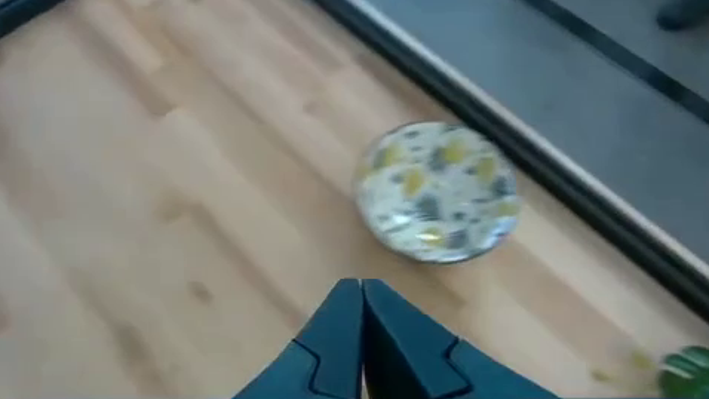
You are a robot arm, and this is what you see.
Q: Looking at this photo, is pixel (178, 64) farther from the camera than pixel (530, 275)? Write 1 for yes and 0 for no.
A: 1
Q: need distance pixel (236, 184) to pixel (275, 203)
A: approx. 4.1 centimetres
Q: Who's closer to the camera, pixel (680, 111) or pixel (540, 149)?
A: pixel (540, 149)
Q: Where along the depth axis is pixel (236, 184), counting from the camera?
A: approx. 42.9 centimetres
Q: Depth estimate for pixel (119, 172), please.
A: approx. 43.1 centimetres
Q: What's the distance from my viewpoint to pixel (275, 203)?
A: approx. 42.2 centimetres
